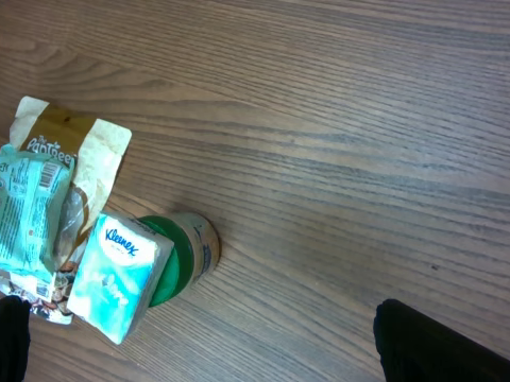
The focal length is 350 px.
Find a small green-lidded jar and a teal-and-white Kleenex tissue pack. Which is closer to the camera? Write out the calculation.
Small green-lidded jar: at (184, 227), depth ≈ 27.0 cm
Teal-and-white Kleenex tissue pack: at (126, 253), depth ≈ 22.1 cm
Comparison: 22.1 < 27.0
Answer: teal-and-white Kleenex tissue pack
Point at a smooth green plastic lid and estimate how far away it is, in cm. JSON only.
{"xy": [176, 274], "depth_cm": 24.1}
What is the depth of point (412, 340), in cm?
7.8
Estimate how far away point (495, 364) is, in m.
0.061
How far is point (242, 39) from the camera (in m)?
0.308
